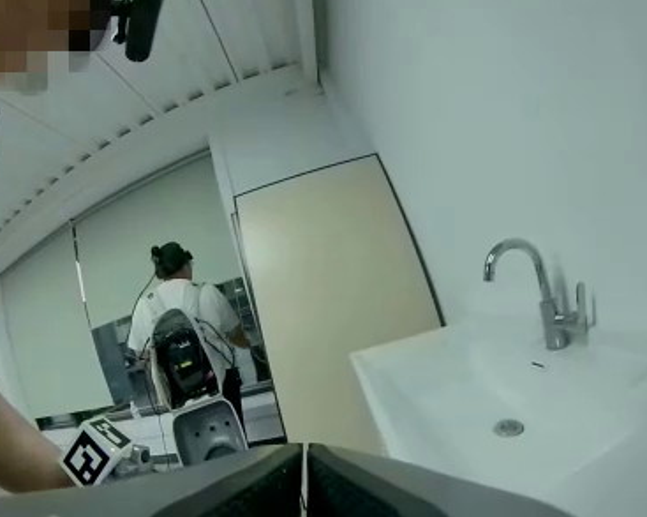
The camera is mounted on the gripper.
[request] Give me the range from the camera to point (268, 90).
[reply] The depth is 6.9 feet.
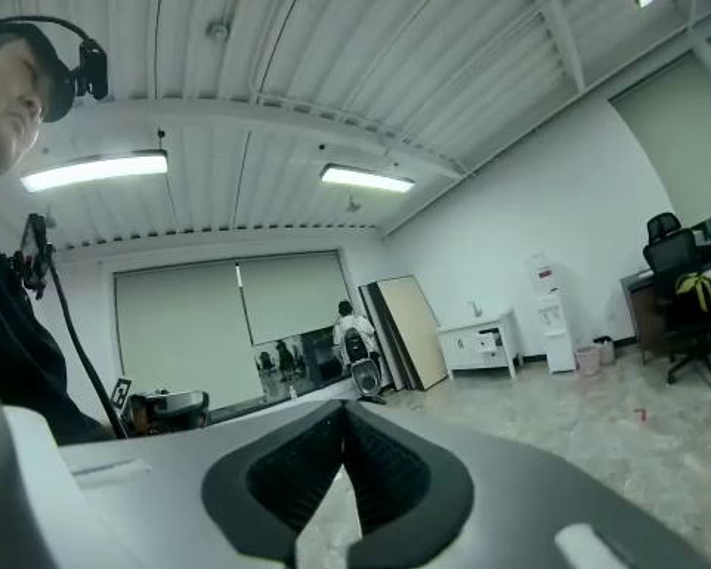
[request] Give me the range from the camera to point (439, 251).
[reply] The depth is 11.8 feet.
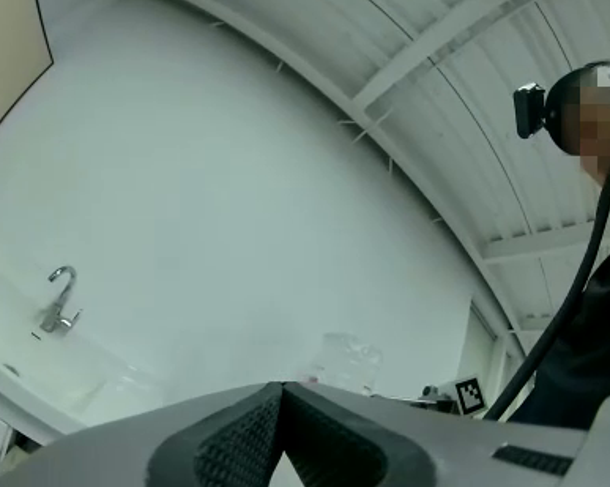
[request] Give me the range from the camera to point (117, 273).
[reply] The depth is 2.6 feet.
